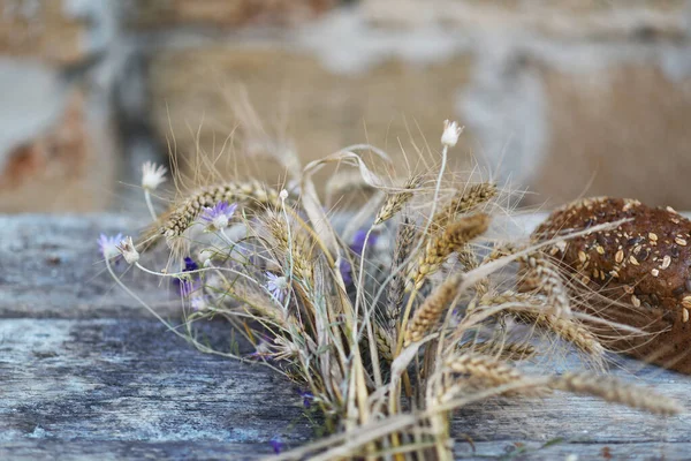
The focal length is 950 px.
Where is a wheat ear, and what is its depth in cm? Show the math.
Pixel: (207, 199)
Opposite edges: (144, 233), (271, 188)
Span in pixels = √((271 - 144)² + (233 - 188)²) = 135 px
Physical span ≈ 6.9 cm
Depth = focal length × physical span / span in pixels = 950 × 6.9 / 135 = 48.6 cm
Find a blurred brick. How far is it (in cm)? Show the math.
Pixel: (306, 101)
Opposite edges: (152, 95), (454, 108)
Span in pixels = √((454 - 152)² + (108 - 95)²) = 302 px
Physical span ≈ 26.6 cm
Depth = focal length × physical span / span in pixels = 950 × 26.6 / 302 = 83.7 cm
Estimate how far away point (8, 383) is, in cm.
48.0
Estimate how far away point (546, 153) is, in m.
0.834
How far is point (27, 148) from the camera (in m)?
0.810
